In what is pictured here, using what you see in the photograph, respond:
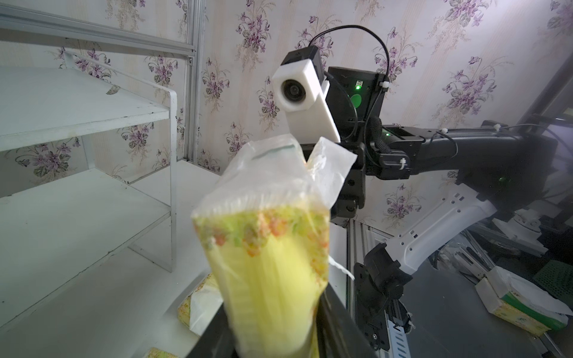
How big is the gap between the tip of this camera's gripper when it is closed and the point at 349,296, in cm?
49.9

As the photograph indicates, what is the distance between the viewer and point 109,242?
0.938 ft

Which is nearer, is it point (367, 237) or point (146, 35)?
point (146, 35)

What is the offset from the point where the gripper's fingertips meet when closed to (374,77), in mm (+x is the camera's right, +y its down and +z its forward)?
(110, -161, 145)

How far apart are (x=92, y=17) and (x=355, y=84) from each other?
0.590 m

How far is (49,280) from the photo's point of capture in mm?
229

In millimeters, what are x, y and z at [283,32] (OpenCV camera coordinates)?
(0, -433, 644)

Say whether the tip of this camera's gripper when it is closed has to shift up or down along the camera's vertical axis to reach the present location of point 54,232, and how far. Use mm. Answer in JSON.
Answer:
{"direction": "down", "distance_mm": 22}

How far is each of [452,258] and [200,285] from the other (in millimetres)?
842

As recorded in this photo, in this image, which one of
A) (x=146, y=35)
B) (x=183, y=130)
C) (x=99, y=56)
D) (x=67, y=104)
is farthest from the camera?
(x=183, y=130)

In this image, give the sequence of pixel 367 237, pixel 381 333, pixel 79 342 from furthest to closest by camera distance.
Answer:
pixel 367 237 → pixel 381 333 → pixel 79 342

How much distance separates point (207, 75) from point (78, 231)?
0.648 m

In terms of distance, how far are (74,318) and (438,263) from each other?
0.968 meters

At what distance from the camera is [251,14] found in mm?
651

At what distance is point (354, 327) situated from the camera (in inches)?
2.59

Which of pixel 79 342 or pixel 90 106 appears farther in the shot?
pixel 79 342

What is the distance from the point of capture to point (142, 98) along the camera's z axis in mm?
293

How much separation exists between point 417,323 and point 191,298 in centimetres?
52.8

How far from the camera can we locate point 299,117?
19.0 cm

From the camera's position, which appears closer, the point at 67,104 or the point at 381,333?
the point at 67,104

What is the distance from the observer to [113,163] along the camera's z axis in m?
0.594

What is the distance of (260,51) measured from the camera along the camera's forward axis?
0.684 meters

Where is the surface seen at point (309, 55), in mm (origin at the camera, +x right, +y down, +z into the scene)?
(22, -93, 165)

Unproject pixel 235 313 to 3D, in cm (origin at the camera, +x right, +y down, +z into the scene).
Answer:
(-1.5, 4.0, 6.3)

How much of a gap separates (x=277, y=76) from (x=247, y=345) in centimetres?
16.3

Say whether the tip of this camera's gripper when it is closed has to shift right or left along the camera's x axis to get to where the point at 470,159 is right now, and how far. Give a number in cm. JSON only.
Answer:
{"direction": "right", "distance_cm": 27.9}

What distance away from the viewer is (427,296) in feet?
1.871
